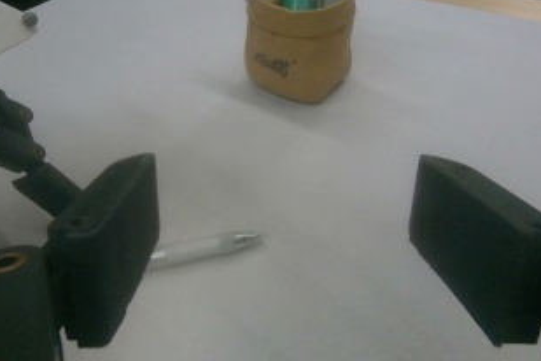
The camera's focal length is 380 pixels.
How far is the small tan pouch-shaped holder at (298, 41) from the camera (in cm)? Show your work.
Physical size ≈ 7.8 cm
Edge pixels: (245, 42), (349, 42)
Apparent size = 349 - 245 = 104 px
Distance = focal length * physical size / apparent size = 380 * 7.8 / 104 = 28.5 cm
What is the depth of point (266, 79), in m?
0.302
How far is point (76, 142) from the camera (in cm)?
29.6
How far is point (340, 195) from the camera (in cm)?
23.4
